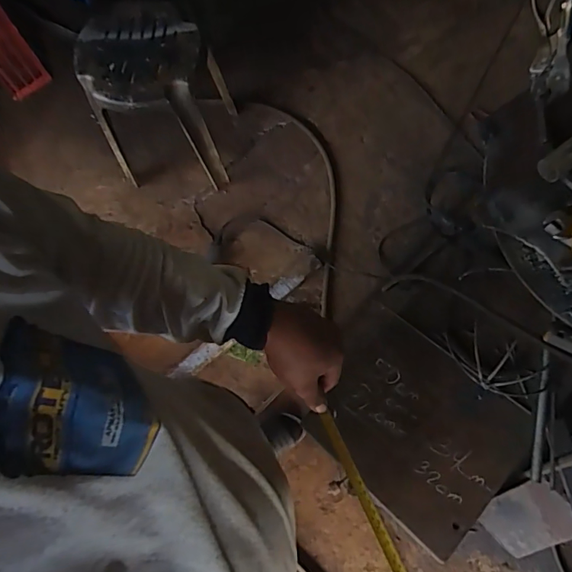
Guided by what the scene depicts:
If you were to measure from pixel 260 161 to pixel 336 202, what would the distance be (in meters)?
0.291

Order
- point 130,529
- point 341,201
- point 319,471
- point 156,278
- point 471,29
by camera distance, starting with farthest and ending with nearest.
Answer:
point 471,29, point 341,201, point 319,471, point 156,278, point 130,529

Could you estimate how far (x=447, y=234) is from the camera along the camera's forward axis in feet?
4.601

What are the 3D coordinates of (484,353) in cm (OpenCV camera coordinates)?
(38.4, 13.1, 85.9)

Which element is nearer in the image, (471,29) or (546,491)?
(546,491)

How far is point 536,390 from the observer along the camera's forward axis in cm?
78.6

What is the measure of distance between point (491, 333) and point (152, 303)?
68.5cm

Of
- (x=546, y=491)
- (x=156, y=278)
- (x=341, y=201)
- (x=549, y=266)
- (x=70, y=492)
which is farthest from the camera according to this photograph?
(x=341, y=201)

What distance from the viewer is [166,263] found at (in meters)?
0.416

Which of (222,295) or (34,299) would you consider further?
(222,295)

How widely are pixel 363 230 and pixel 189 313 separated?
3.716 feet

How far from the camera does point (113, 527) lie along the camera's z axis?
245mm

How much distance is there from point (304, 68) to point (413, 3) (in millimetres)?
554

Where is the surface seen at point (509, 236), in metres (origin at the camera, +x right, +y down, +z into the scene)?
(0.289, -0.064, 0.570)

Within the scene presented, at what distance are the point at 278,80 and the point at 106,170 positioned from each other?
69.3 cm

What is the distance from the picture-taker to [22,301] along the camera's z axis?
22.7 cm

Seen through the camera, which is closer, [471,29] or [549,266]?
[549,266]

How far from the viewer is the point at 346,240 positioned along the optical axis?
1486 mm

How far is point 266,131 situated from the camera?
1591 millimetres

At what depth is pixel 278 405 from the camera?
1.327 m

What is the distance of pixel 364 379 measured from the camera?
2.712 ft

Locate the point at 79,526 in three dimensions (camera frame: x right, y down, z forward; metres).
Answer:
(-0.097, 0.113, 0.223)

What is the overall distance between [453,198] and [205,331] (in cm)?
98.8
